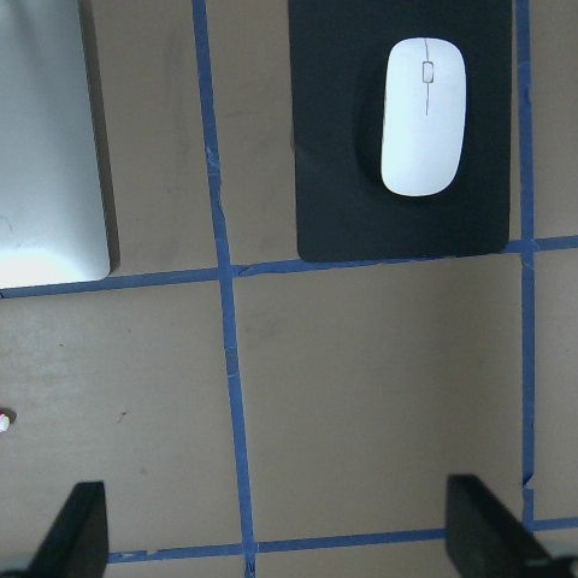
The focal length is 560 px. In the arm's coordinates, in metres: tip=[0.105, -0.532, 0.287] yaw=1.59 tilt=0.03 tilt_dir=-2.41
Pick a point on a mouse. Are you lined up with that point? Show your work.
Mouse: at (423, 113)
Going straight down, the gripper lands at: (254, 328)
Error right in the picture ≈ 0.123 m
Error up in the picture ≈ 0.159 m
Picture right, in the arm's axes = (cos(yaw), sin(yaw)) = (cos(1.59), sin(1.59)) = (-0.019, 1.000)
Picture up, in the arm's axes = (-sin(yaw), cos(yaw)) = (-1.000, -0.019)
Move = error right × picture right + error up × picture up = 0.123 × (-0.019, 1.000) + 0.159 × (-1.000, -0.019) = (-0.161, 0.120) m
Goal = tip + move = (0.105, -0.532) + (-0.161, 0.120) = (-0.056, -0.412) m
Distance to move = √((-0.161)² + 0.120²) = 0.201 m
Lined up (within 0.02 m)? 0.201 ≥ 0.02, so no
